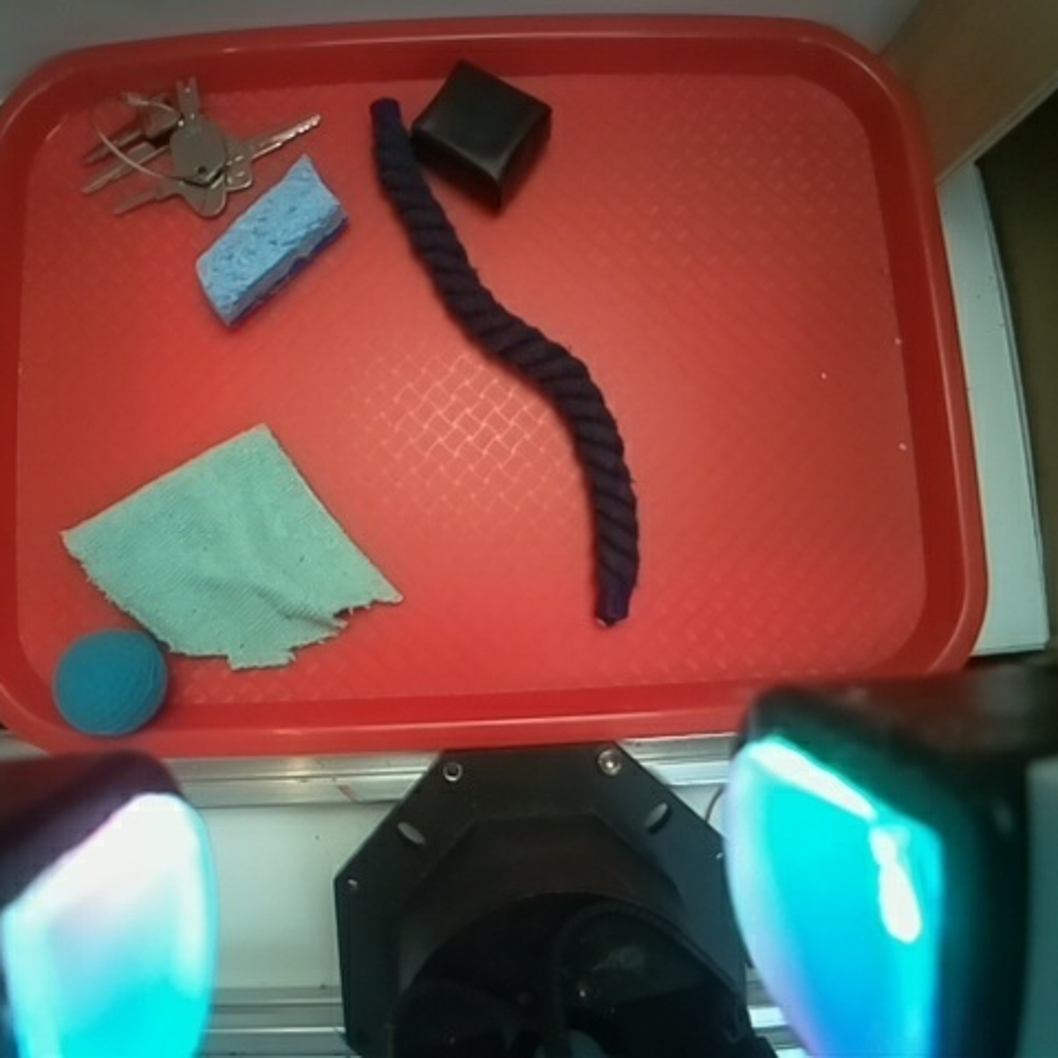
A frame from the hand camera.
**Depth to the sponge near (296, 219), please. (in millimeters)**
The camera is separated from the sponge near (296, 219) by 295 millimeters.

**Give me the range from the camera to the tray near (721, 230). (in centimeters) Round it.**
Relative to the camera, the tray near (721, 230) sits at a depth of 31 centimeters.

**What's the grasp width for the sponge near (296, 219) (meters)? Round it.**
The real width of the sponge near (296, 219) is roughly 0.03 meters.

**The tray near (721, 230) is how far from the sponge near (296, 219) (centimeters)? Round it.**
A string stretched from the sponge near (296, 219) to the tray near (721, 230) would measure 18 centimeters.

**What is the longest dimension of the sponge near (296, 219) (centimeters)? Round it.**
The estimated length of the sponge near (296, 219) is 7 centimeters.

